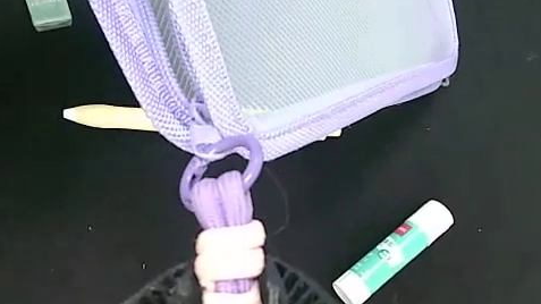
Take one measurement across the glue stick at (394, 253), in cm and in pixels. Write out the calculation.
Real size ≈ 1.9 cm
Edge pixels: (383, 240), (404, 265)
Apparent size = sqrt((404 - 383)^2 + (265 - 240)^2) = 33 px
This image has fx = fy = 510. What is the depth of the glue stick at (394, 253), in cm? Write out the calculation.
Distance = focal length * real size / apparent size = 510 * 1.9 / 33 = 29.4 cm
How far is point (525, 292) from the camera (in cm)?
35.6
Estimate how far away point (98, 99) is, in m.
0.249
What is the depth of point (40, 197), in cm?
24.4
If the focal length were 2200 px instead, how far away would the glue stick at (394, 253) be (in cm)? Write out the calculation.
Distance = focal length * real size / apparent size = 2200 * 1.9 / 33 = 126.7 cm
